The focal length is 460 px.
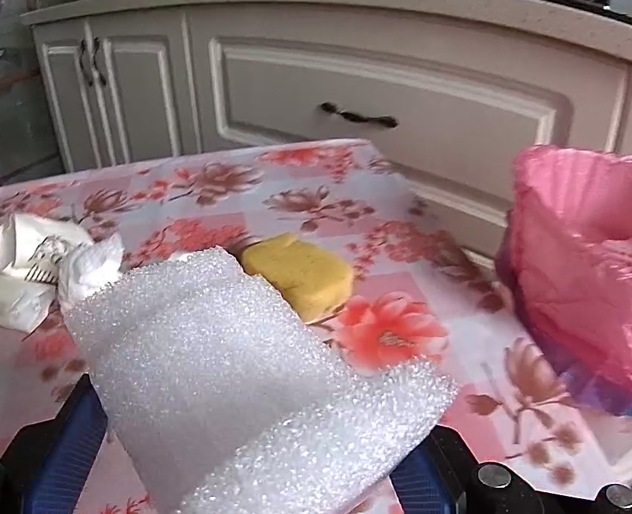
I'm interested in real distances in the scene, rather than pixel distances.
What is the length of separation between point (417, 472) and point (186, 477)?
0.150 ft

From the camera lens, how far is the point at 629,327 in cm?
23.8

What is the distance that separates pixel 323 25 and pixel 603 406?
0.590 m

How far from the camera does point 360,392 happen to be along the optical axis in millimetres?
84

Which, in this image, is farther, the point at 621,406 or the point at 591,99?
the point at 591,99

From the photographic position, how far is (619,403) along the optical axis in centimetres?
26.7

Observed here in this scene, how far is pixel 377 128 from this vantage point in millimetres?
668

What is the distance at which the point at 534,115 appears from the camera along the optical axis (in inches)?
20.31

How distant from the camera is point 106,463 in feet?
0.673

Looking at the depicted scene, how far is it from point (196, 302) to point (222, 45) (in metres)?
0.768

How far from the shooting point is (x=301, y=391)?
0.312 feet

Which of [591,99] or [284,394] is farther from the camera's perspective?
[591,99]

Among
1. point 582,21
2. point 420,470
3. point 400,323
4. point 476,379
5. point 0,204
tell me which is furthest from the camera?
point 0,204

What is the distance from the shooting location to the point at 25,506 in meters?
0.058

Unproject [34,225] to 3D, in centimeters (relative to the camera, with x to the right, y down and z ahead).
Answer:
(-20.6, -2.4, 29.7)

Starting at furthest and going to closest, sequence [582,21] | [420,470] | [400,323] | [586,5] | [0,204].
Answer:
[586,5] > [0,204] > [582,21] > [400,323] > [420,470]

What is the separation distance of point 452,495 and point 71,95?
4.565 feet

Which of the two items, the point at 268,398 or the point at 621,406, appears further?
the point at 621,406

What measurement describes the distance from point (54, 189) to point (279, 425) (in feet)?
1.590

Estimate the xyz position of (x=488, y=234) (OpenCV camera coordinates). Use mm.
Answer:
(251, -32, 642)

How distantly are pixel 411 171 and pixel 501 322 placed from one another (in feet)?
1.328

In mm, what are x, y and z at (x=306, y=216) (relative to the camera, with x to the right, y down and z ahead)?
(-8, -36, 410)

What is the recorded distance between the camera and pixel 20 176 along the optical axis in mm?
1462
